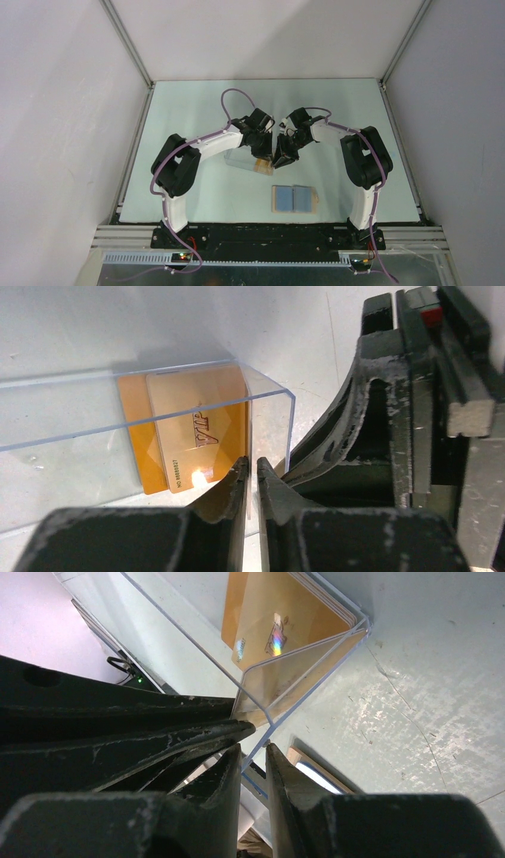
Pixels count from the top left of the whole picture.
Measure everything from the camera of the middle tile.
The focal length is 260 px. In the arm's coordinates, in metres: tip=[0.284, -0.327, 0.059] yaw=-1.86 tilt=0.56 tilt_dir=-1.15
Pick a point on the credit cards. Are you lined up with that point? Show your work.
Credit cards: pixel (190, 429)
Going straight down, the gripper lands at: (229, 433)
Gap right in the picture ≈ -0.026 m
Gap up in the picture ≈ 0.009 m
Picture right, in the arm's axes = (cos(yaw), sin(yaw)) = (cos(-1.86), sin(-1.86)) = (-0.285, -0.958)
Picture up, in the arm's axes = (-sin(yaw), cos(yaw)) = (0.958, -0.285)
Move = gap right × picture right + gap up × picture up = -0.026 × (-0.285, -0.958) + 0.009 × (0.958, -0.285) = (0.016, 0.022) m
New position = tip + move = (0.284, -0.327) + (0.016, 0.022) = (0.300, -0.305) m
Distance to move = √(0.016² + 0.022²) = 0.027 m
Lined up (within 0.02 m)? 0.027 ≥ 0.02, so no
